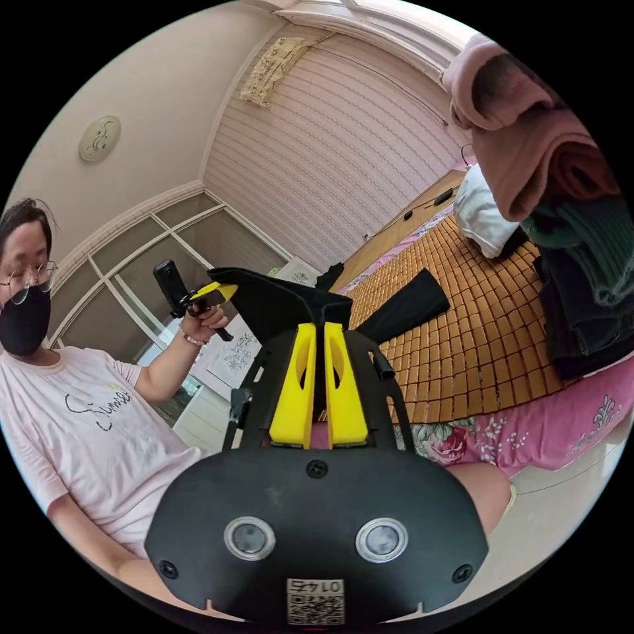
Query: Tell me: the point at (465, 220) or the point at (399, 203), which is nearer the camera?
1: the point at (465, 220) 2: the point at (399, 203)
Result: 1
Query: What's the depth to the point at (211, 379)?
1: 312 cm 2: 171 cm
Result: 2
Query: Does the gap between the lens and the point at (454, 236) exceed 40 cm?
1: Yes 2: No
Result: 1
Query: How far apart, point to point, are the point at (399, 203) and the point at (211, 379)?
1: 798 cm 2: 291 cm 3: 1322 cm 4: 482 cm
Result: 2
Query: Guess how far the point at (267, 255) is from the lens.
1: 456 cm 2: 284 cm
Result: 2
Query: Camera-to-point at (259, 160) range?
1: 832 cm 2: 1739 cm 3: 398 cm 4: 190 cm
Result: 4
Query: How far back from the lens is the point at (354, 198)?
1: 101 cm 2: 200 cm
Result: 2
Query: Next, the distance between the point at (267, 255) and the point at (259, 160).
1: 31 cm 2: 68 cm 3: 146 cm
Result: 3
